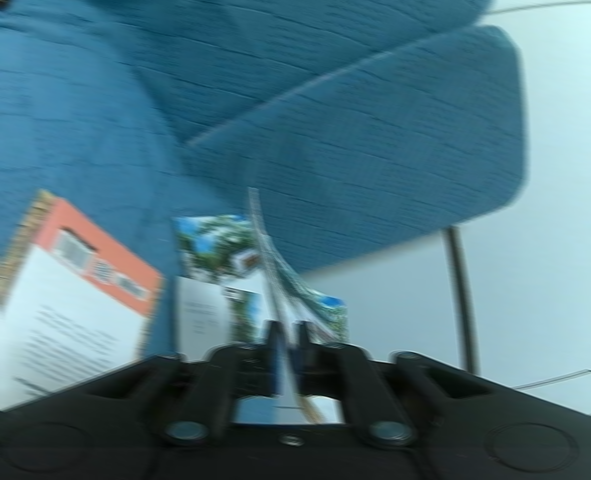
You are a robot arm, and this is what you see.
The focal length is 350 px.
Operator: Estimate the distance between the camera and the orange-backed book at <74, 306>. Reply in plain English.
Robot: About 263 mm.
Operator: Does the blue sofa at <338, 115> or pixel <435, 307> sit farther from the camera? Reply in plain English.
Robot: It would be pixel <435, 307>.
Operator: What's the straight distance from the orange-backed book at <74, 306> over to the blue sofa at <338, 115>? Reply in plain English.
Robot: Around 387 mm, point to point.
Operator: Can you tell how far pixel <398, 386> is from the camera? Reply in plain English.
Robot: 87 mm.
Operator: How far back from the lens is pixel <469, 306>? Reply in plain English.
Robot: 619 mm.
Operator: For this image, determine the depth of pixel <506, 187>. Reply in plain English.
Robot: 550 mm, roughly.
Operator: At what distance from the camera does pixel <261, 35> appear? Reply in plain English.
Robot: 406 mm or so.
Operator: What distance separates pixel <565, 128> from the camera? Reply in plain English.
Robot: Roughly 642 mm.
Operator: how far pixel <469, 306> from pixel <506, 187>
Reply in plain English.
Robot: About 239 mm apart.
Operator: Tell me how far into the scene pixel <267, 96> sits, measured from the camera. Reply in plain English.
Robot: 464 mm or so.
